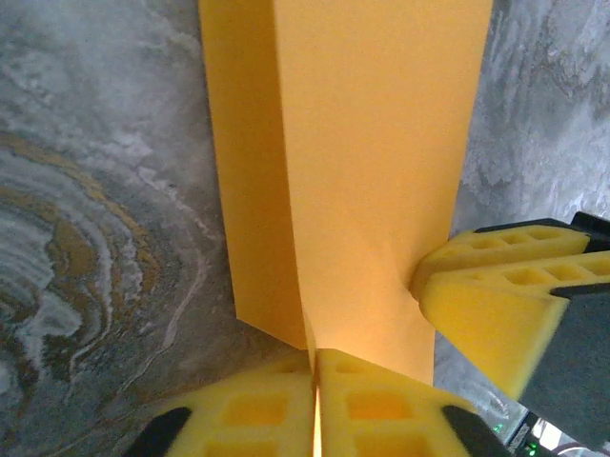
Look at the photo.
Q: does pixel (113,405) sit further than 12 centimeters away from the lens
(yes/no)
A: No
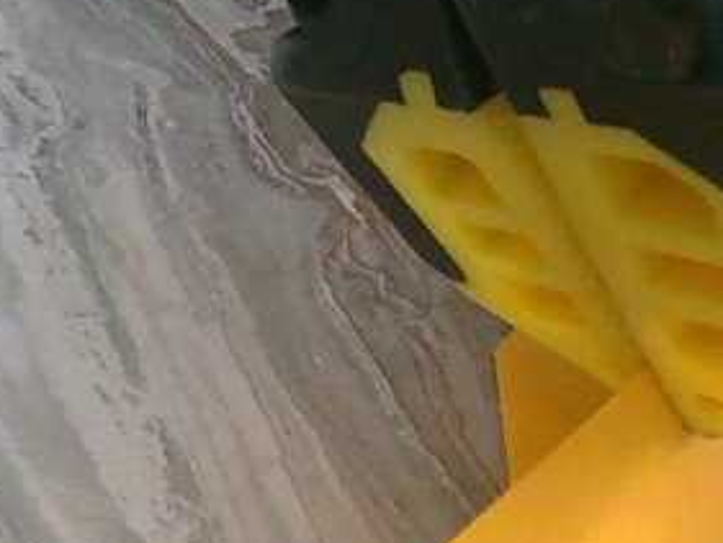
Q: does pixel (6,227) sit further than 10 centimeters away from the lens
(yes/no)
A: Yes
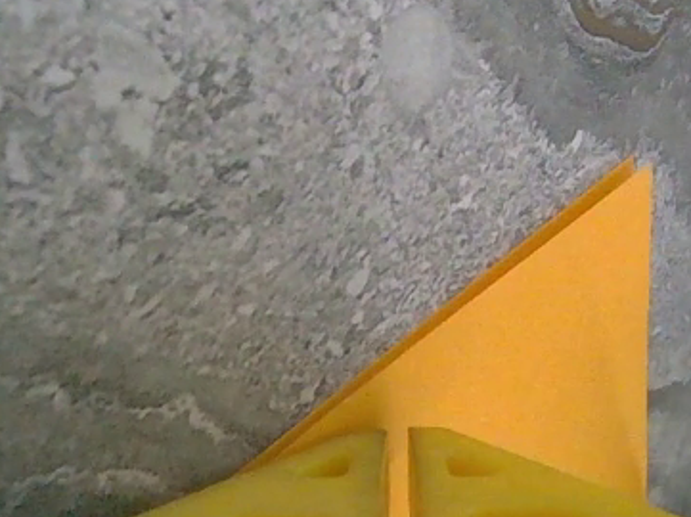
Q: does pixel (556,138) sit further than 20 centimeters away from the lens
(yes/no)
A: No
